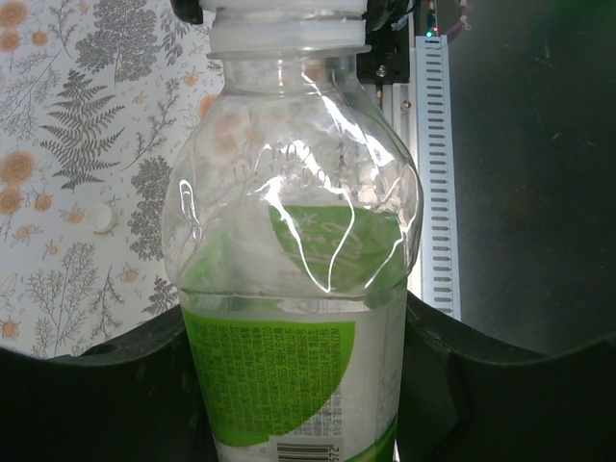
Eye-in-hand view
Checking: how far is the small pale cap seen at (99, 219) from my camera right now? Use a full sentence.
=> The camera sees the small pale cap seen at (99, 219) at a depth of 41.7 cm.
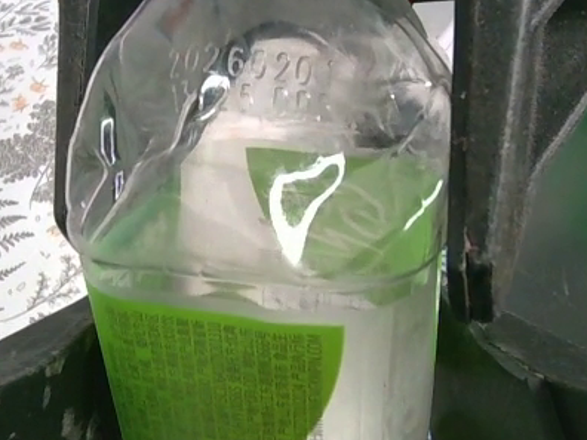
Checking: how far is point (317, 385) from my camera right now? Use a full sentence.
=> The camera sees point (317, 385) at a depth of 7.7 cm.
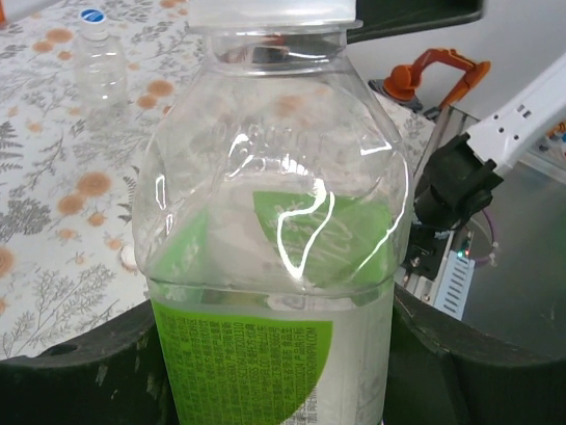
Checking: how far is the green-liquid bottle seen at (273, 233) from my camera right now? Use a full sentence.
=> The camera sees the green-liquid bottle seen at (273, 233) at a depth of 7.3 cm.
